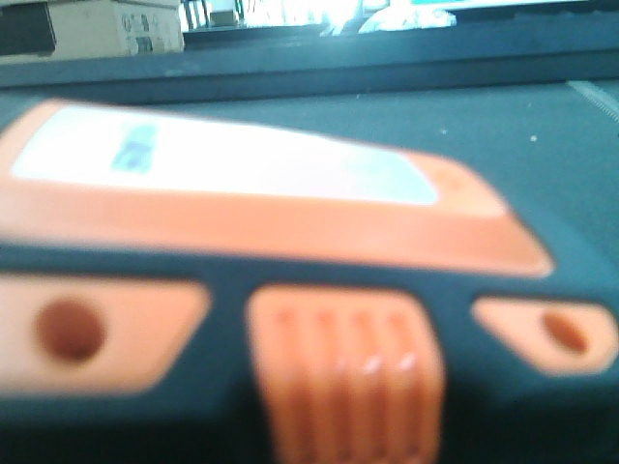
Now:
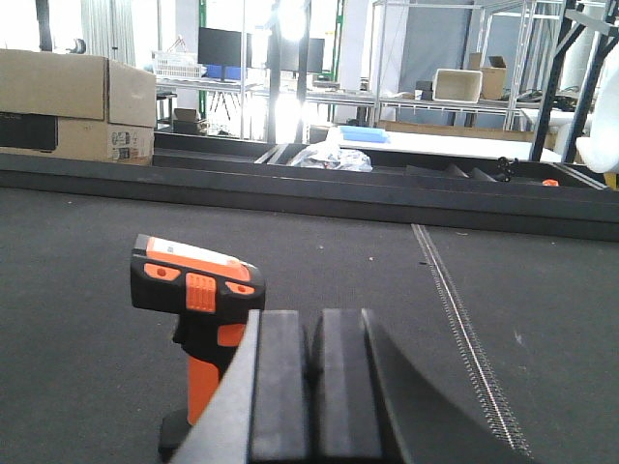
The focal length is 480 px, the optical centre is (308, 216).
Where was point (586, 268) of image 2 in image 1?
out of view
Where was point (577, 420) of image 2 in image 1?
out of view
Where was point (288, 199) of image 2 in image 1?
[375, 72]
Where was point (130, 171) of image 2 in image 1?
[154, 64]
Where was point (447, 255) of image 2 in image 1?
out of view
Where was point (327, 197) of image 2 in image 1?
[433, 59]
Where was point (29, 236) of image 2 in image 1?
hidden
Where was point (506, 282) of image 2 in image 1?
out of view
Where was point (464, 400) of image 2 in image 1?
out of view
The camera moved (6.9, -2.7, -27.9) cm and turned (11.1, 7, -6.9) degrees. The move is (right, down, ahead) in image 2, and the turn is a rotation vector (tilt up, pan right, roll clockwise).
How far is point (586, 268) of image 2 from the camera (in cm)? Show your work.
Match in image 1: out of view, so can't triangulate
Estimated depth ≈ 84.3 cm
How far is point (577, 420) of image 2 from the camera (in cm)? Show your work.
Match in image 1: out of view, so can't triangulate
Estimated depth ≈ 47.6 cm
